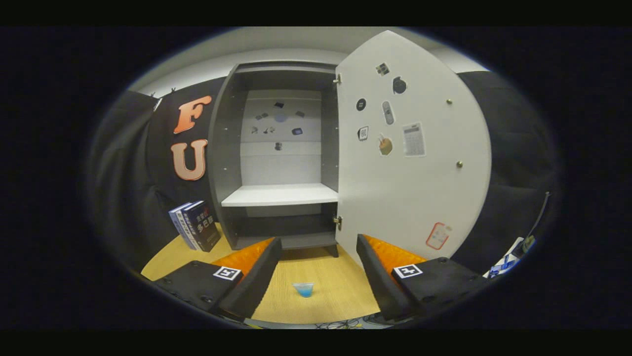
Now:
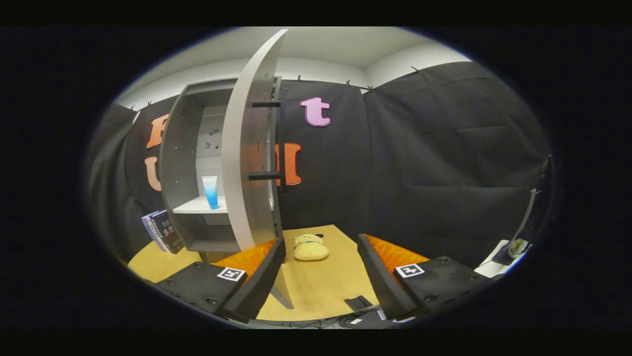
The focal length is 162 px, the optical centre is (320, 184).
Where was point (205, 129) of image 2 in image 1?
[250, 113]
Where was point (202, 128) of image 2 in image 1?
[247, 112]
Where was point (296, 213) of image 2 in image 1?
hidden
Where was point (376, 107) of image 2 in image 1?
hidden
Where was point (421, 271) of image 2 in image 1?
on the gripper
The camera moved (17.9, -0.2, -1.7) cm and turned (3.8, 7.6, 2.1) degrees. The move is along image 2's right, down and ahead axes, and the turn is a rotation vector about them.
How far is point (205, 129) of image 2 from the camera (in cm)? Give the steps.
Same point in image 1: (250, 113)
Lens distortion: too large to triangulate
Depth by eye ≈ 64.6 cm
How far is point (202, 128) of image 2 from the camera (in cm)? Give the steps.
Same point in image 1: (247, 112)
Lens distortion: too large to triangulate
Depth by eye ≈ 63.8 cm
